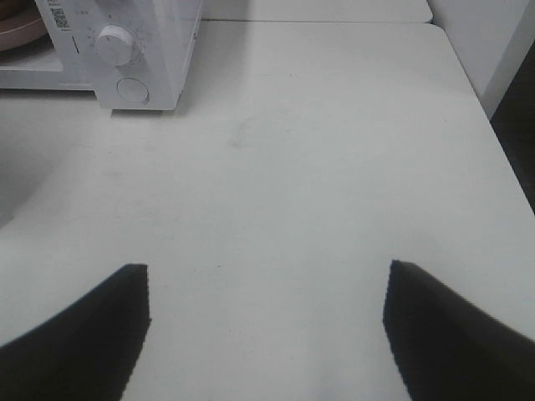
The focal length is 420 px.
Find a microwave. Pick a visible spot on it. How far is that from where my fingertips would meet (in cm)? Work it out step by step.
Where the fingertips would meet: at (268, 292), depth ~ 12.0 cm
Microwave: at (160, 41), depth ~ 44.3 cm
Forward = object depth - fingertip depth = 44.3 - 12.0 = 32.3 cm
Right of the fingertips ~ -11.3 cm
Down from the fingertips ~ -18.2 cm
Total distance = sqrt(forward**2 + right**2 + down**2) = sqrt(32.3**2 + (-11.3)**2 + (-18.2)**2) = 38.8 cm
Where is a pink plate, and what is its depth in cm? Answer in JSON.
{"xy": [16, 32], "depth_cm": 50.8}
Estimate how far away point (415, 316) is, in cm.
10.1
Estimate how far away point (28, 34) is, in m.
0.522
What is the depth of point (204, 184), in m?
0.459
